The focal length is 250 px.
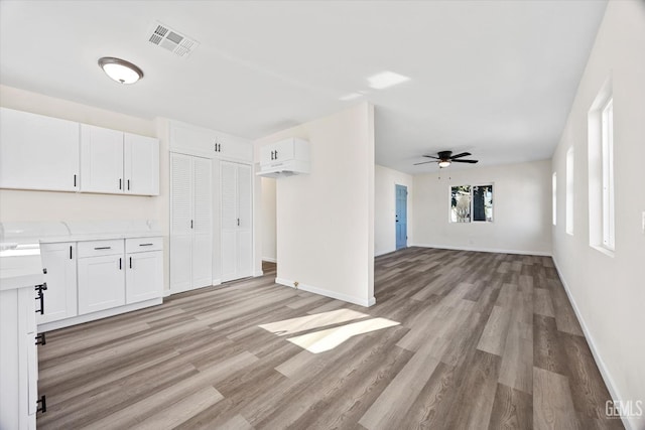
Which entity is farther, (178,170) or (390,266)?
(390,266)

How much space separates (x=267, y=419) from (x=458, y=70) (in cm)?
344

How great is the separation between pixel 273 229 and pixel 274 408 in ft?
18.1

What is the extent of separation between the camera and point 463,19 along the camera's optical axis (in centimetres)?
191

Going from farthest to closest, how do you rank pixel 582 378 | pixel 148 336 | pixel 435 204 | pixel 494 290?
pixel 435 204, pixel 494 290, pixel 148 336, pixel 582 378

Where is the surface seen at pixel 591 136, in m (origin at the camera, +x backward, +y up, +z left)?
(-2.33, 0.73, -2.50)

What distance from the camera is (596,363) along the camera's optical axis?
6.58 feet

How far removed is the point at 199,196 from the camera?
4.23 m

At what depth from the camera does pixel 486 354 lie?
216cm

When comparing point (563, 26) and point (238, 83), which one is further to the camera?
point (238, 83)

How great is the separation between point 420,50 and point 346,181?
1729 mm

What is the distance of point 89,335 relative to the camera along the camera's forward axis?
2.56 metres

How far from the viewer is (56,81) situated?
2785mm

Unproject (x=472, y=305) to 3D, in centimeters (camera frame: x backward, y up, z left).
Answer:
(-328, -119, -196)

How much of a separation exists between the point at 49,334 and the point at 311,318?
2705 millimetres

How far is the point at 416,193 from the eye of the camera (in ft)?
30.3

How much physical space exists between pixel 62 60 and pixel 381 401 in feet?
13.3

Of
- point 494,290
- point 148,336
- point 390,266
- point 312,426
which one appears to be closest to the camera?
point 312,426

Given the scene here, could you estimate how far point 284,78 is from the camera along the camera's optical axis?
274cm

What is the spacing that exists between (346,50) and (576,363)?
329 centimetres

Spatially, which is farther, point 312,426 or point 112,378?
point 112,378

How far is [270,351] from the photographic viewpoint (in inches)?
87.4

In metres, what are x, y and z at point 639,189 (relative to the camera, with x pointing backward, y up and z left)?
(-1.31, 0.13, -1.66)
